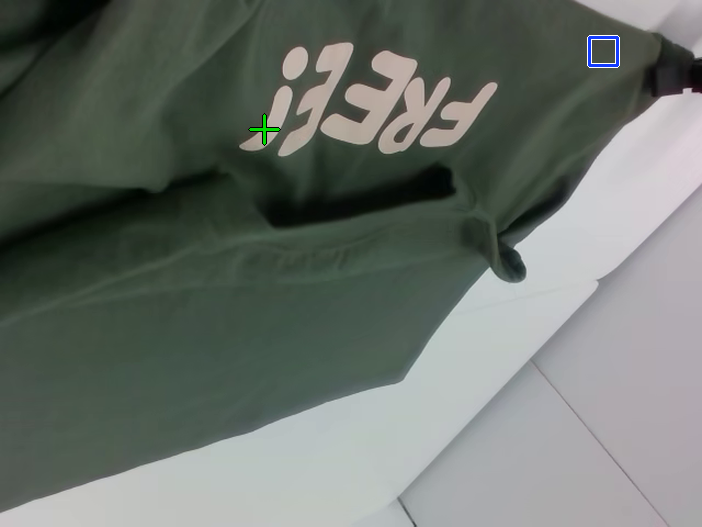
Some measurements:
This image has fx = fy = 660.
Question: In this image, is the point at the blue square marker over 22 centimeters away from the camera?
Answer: Yep.

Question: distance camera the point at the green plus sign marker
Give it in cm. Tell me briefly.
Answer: Close to 29.9 centimeters.

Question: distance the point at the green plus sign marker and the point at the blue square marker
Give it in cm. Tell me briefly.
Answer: I get 23.9 centimeters.

